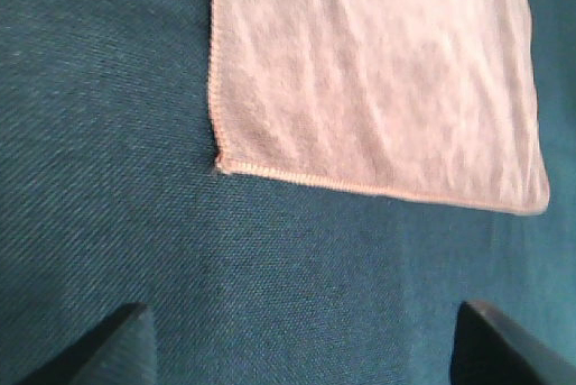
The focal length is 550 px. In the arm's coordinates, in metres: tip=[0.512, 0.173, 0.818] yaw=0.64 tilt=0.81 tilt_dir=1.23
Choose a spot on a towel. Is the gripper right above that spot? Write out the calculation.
Towel: at (372, 75)
Where the gripper would land: (110, 294)
Offset right in the image ≈ 0.156 m
Offset up in the image ≈ 0.111 m
Image right, in the arm's axes = (cos(yaw), sin(yaw)) = (cos(0.64), sin(0.64)) = (0.802, 0.597)
Image up, in the arm's axes = (-sin(yaw), cos(yaw)) = (-0.597, 0.802)
Move = offset right · image right + offset up · image up = 0.156 · (0.802, 0.597) + 0.111 · (-0.597, 0.802) = (0.059, 0.182) m
Goal = tip + move = (0.512, 0.173) + (0.059, 0.182) = (0.571, 0.355) m
Length of the move = √(0.059² + 0.182²) = 0.191 m
Lined up (within 0.02 m)? 0.191 ≥ 0.02, so no
